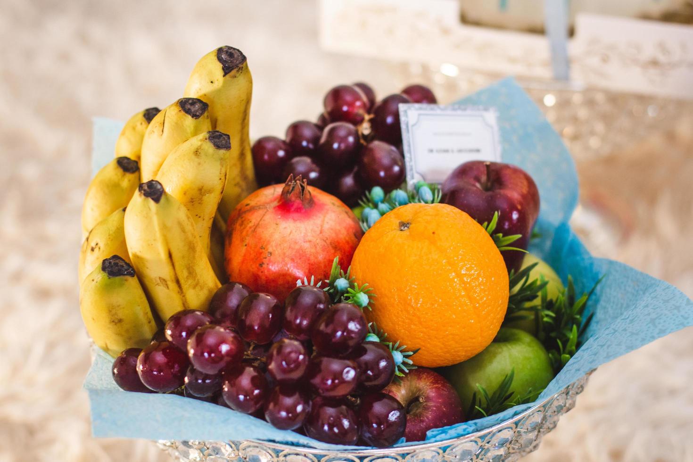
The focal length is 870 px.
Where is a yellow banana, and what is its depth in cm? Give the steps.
Position in the image: (228, 114)
Endpoints: (218, 48), (240, 200)
Size in the image = sqrt((240 - 218)^2 + (200 - 48)^2) = 154 px
Physical size: about 8.2 cm
Depth = focal length * physical size / size in the image = 870 * 8.2 / 154 = 46.3 cm
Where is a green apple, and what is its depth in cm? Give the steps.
Position in the image: (502, 365)
Endpoints: (449, 380), (548, 354)
Size in the image = sqrt((548 - 449)^2 + (380 - 354)^2) = 102 px
Physical size: about 5.4 cm
Depth = focal length * physical size / size in the image = 870 * 5.4 / 102 = 46.1 cm
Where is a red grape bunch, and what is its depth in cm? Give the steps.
Position in the image: (276, 365)
Endpoints: (123, 351), (398, 401)
Size in the image = sqrt((398 - 123)^2 + (401 - 351)^2) = 280 px
Physical size: about 12.9 cm
Depth = focal length * physical size / size in the image = 870 * 12.9 / 280 = 40.1 cm
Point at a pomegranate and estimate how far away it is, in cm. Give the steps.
Position in the image: (288, 236)
Endpoints: (225, 257), (355, 215)
Size in the image = sqrt((355 - 225)^2 + (257 - 215)^2) = 137 px
Physical size: about 7.2 cm
Depth = focal length * physical size / size in the image = 870 * 7.2 / 137 = 45.7 cm
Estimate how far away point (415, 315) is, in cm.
42.5
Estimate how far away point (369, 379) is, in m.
0.404
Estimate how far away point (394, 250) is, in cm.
42.7
